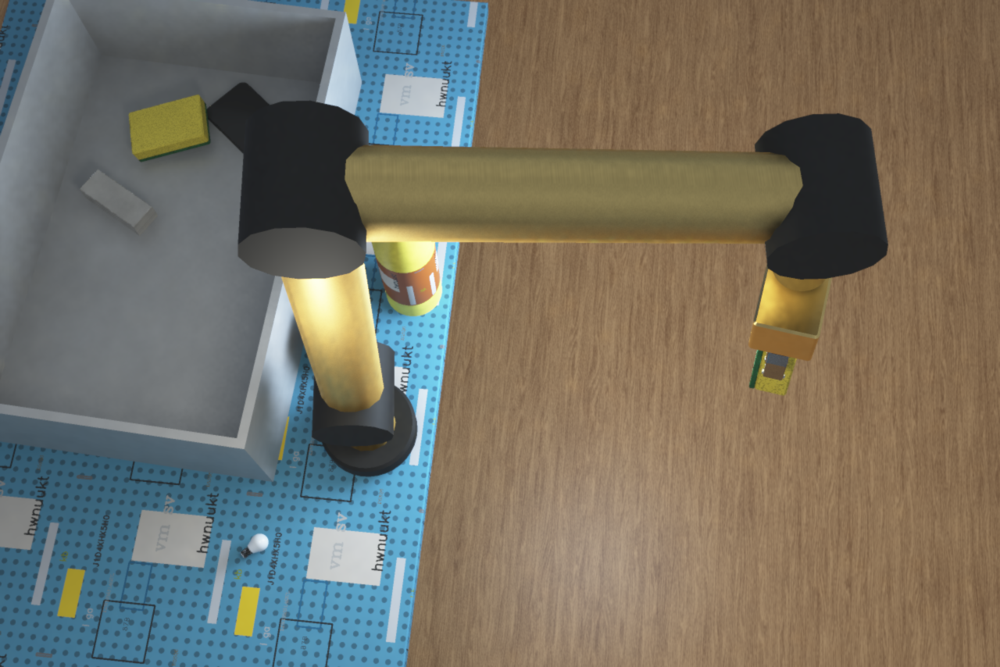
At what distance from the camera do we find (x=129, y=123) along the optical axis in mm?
1673

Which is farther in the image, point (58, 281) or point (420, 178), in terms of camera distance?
point (58, 281)

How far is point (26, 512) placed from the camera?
1.484 m

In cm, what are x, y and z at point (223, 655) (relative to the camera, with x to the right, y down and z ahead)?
(-33.8, 39.4, 142.1)

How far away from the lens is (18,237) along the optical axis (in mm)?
1539

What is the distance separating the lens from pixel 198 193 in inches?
64.32

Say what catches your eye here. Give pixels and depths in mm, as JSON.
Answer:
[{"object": "sponge", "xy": [169, 128], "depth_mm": 1629}]

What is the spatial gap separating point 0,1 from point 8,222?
5.220 ft

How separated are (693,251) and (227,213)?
1.255 m

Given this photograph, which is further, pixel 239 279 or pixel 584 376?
pixel 584 376

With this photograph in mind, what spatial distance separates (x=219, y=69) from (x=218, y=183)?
18.6 centimetres

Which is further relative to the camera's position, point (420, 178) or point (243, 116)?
point (243, 116)

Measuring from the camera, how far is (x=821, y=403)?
2.457 m

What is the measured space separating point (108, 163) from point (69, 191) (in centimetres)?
6.7

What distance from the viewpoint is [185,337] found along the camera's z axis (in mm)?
1560

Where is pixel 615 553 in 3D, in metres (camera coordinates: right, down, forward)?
(0.234, 0.446, 2.355)

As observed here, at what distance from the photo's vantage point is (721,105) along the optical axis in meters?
2.707

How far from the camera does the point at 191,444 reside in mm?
1351
